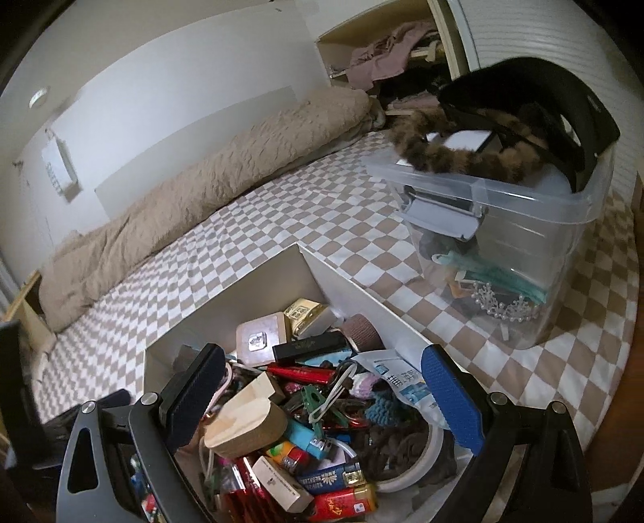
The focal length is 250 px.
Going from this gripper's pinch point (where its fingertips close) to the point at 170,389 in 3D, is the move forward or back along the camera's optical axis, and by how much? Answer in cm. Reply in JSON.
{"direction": "back", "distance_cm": 5.8}

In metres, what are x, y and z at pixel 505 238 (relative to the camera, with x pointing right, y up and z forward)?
(0.145, 0.031, 0.159)

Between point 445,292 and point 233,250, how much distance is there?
19.74 inches

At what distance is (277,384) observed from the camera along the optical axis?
0.25 metres

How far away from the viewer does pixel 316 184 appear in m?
0.75

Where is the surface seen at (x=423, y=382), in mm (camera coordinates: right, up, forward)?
(77, -82, 171)

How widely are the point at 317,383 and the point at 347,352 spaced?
6.5cm

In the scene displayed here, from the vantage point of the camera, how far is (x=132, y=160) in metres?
0.81

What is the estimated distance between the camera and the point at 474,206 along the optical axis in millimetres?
151

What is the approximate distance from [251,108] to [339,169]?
666 millimetres

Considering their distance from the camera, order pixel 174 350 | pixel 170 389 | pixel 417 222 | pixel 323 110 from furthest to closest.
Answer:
pixel 323 110 > pixel 174 350 > pixel 417 222 > pixel 170 389

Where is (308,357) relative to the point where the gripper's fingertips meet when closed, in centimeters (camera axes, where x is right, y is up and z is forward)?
(-1.8, -5.1, 13.0)

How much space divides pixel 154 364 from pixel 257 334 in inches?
6.01

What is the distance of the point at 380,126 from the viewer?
96.1 cm

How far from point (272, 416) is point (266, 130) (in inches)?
41.44

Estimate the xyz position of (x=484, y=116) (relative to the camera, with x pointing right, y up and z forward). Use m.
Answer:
(0.159, 0.160, 0.171)

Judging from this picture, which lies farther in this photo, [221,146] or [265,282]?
[221,146]

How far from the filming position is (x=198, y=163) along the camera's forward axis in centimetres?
84.8

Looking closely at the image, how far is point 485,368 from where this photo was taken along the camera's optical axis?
0.720ft

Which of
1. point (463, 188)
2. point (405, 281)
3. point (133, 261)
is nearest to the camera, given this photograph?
point (463, 188)

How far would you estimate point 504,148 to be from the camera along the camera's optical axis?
0.17 m

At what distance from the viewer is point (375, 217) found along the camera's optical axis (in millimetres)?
504

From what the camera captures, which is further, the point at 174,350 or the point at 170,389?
the point at 174,350

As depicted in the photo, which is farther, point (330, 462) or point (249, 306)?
point (249, 306)

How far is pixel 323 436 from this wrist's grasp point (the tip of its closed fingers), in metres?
0.10

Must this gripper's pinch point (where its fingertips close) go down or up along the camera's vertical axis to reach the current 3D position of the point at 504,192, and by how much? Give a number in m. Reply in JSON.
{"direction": "up", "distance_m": 0.089}

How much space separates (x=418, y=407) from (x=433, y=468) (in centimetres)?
6.0
